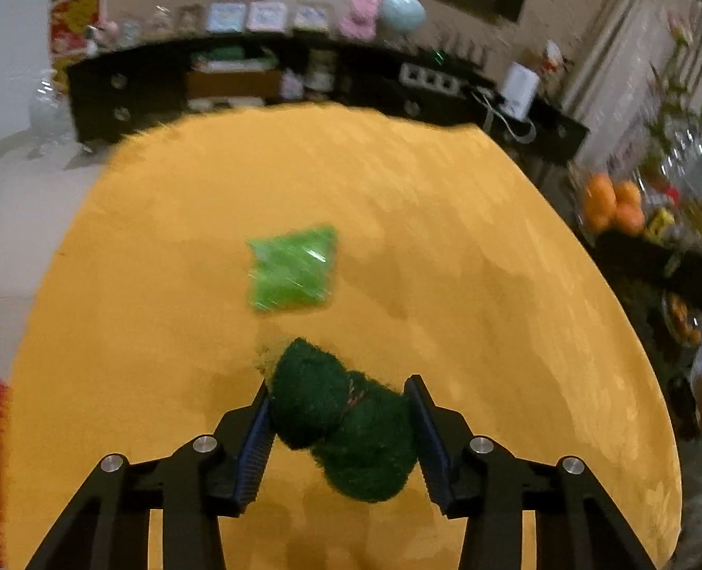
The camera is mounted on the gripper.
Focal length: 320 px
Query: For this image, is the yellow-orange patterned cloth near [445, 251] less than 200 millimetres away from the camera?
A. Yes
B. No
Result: B
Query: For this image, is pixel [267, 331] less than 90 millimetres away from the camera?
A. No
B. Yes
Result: A
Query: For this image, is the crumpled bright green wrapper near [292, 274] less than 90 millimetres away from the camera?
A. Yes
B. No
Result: B
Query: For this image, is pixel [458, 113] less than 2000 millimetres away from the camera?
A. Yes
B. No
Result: A
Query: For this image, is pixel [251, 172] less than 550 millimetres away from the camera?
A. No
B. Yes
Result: B
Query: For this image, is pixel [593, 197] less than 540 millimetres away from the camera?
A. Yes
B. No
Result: A
